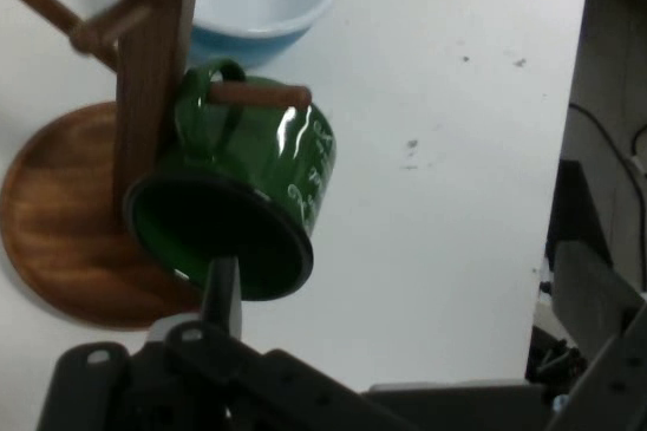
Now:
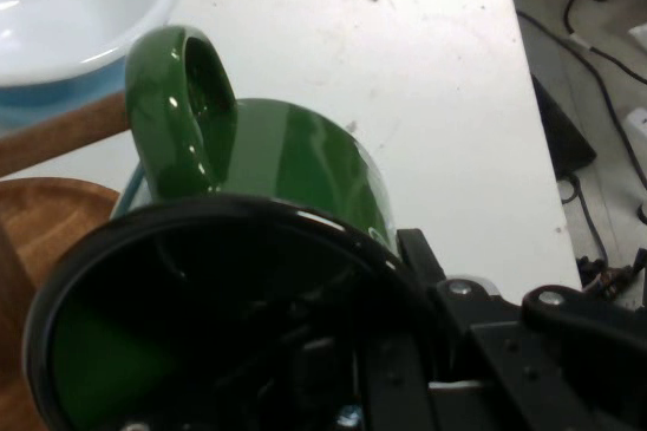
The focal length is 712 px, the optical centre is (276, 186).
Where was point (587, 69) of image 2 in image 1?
[635, 190]
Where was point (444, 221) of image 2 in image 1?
[454, 231]
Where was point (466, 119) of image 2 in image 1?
[499, 169]
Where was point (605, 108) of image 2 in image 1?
[638, 229]
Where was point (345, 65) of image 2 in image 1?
[425, 99]
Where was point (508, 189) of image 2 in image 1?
[509, 228]
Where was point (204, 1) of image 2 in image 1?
[341, 17]
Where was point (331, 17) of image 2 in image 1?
[428, 61]
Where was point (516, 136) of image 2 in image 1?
[530, 194]
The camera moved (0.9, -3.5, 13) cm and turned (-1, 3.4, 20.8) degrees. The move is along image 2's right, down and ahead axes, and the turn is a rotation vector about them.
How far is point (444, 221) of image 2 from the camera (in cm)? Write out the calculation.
Match in image 1: (454, 231)
Lens distortion: small
With the camera's turn undone = (454, 231) rotated by (1, -3.4, -20.8) degrees = (413, 161)
Shift in y = 161 − 221 = -60 px
Pixels from centre = 161 − 186 = -25 px
Depth = (focal length × move down − pixels from centre × move ahead) ÷ shift = (712 × (-3.5) − (-25) × 13) ÷ (-60) = (-2492 − (-325)) ÷ (-60) = -2167 ÷ (-60) = 36.1 cm
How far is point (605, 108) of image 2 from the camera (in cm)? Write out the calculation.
Match in image 1: (638, 229)
Lens distortion: small
With the camera's turn undone = (638, 229) rotated by (1, -3.4, -20.8) degrees = (577, 95)
Shift in x = 577 − 605 = -28 px
Pixels from centre = 577 − 276 = 301 px
Depth = (focal length × move right − pixels from centre × move ahead) ÷ shift = (712 × 0.9 − 301 × 13) ÷ (-28) = (640.8 − 3913) ÷ (-28) = -3272.2 ÷ (-28) = 116.9 cm
